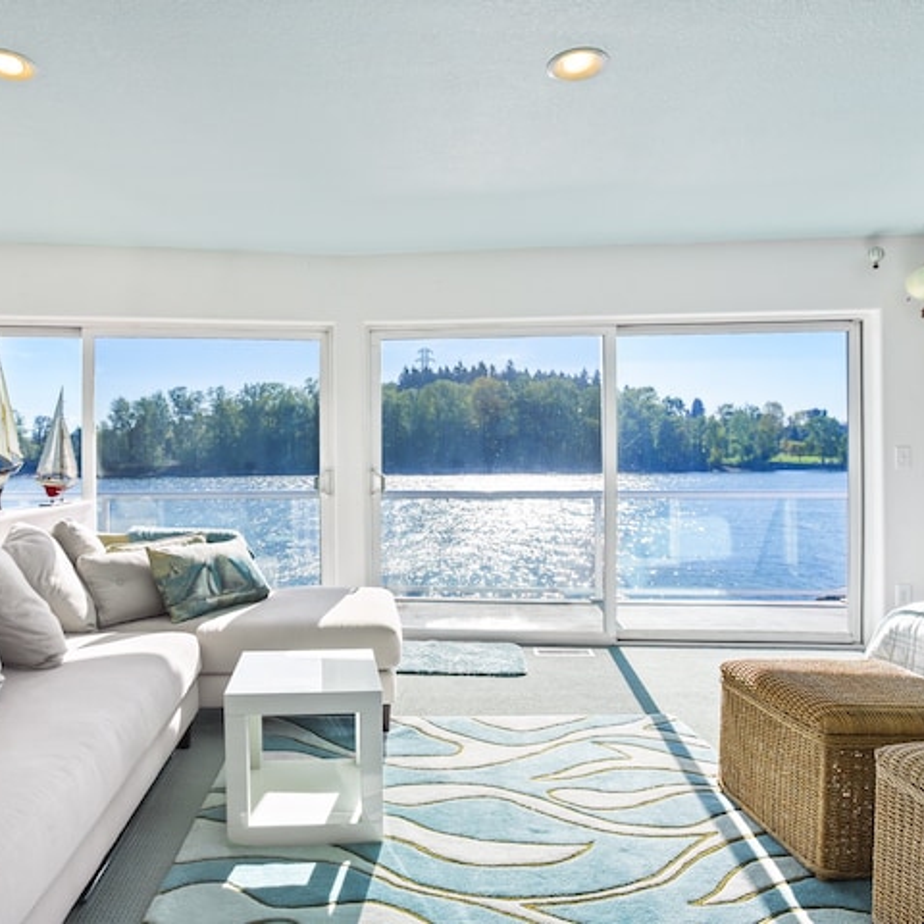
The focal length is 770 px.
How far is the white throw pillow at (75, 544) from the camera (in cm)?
337.1
